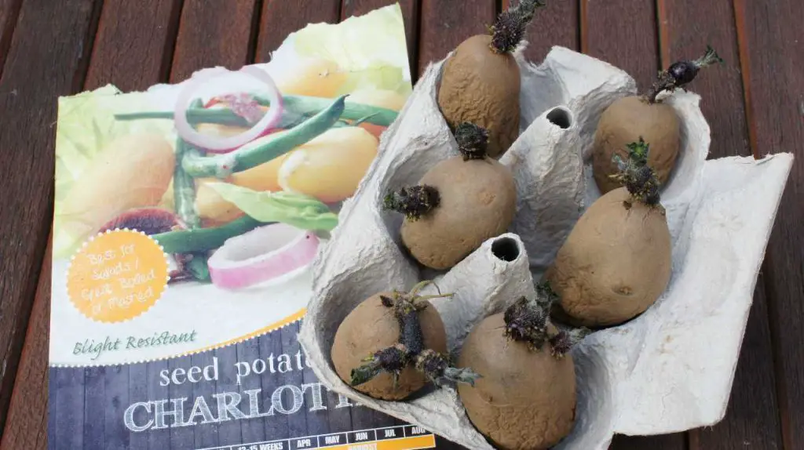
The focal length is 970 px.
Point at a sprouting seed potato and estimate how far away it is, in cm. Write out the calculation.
Pixel: (615, 251)
Endpoints: (586, 324), (647, 145)
Span in pixels = sqrt((647 - 586)^2 + (324 - 145)^2) = 189 px
Actual span: about 6.6 cm
Depth = focal length * actual span / span in pixels = 970 * 6.6 / 189 = 33.9 cm
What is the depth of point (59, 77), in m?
0.485
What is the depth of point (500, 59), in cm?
36.4
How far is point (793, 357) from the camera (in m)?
0.403
